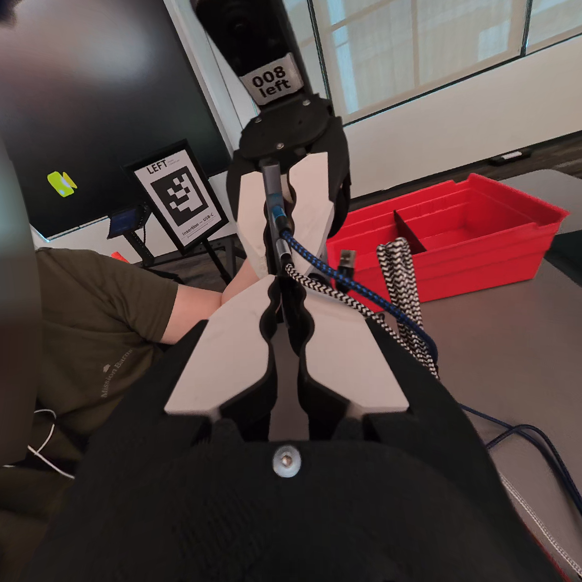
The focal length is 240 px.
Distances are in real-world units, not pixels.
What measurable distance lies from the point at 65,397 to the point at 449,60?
125.46 inches

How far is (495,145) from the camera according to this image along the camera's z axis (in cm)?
232.1

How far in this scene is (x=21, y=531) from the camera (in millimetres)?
246

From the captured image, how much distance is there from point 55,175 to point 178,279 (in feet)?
3.79

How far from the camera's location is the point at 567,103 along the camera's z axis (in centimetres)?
208.9

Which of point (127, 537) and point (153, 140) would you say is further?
point (153, 140)

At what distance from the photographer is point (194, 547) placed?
40 millimetres

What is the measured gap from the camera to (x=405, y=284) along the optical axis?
109 millimetres

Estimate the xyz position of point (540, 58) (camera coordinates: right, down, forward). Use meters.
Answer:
(2.001, -1.861, 1.955)

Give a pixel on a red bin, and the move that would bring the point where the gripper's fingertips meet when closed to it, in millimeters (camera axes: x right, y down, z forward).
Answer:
(472, 252), offset (237, -44, 173)

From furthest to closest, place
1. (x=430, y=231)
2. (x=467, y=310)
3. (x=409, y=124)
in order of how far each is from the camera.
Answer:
1. (x=409, y=124)
2. (x=430, y=231)
3. (x=467, y=310)

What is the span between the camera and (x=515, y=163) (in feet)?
7.28

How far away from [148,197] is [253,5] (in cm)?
77.7

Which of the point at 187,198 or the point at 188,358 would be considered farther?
the point at 187,198

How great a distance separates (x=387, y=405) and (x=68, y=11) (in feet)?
6.01

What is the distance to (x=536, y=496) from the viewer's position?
0.20 metres

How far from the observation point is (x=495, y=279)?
35.3 cm

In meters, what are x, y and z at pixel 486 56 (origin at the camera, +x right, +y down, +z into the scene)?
(1.625, -1.950, 2.028)
